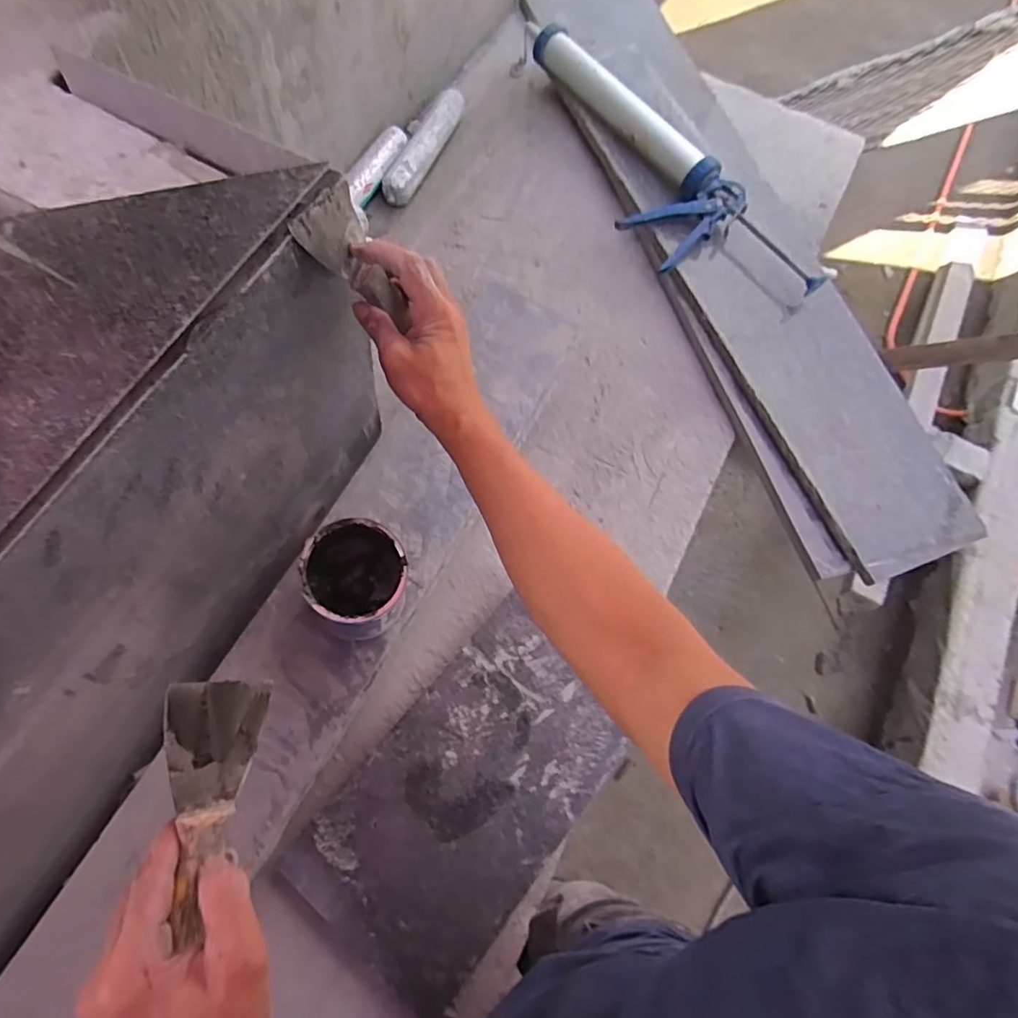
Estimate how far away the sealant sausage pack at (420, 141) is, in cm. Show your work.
Edges: (458, 90), (387, 202)
Physical span ≈ 23.0 cm
Apparent span = sqrt((458 - 387)^2 + (202 - 90)^2) = 133 px
Focal length ≈ 570 px
Depth = focal length * physical span / apparent span = 570 * 23.0 / 133 = 98.6 cm
